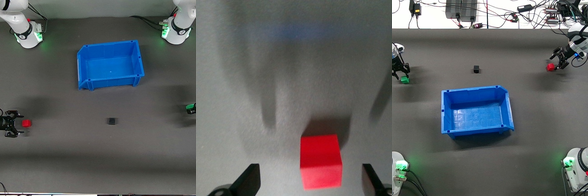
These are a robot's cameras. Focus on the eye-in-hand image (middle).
**Question:** Determine whether the red cube located at x=321, y=160 is wider than 0.6in.
**Answer:** yes

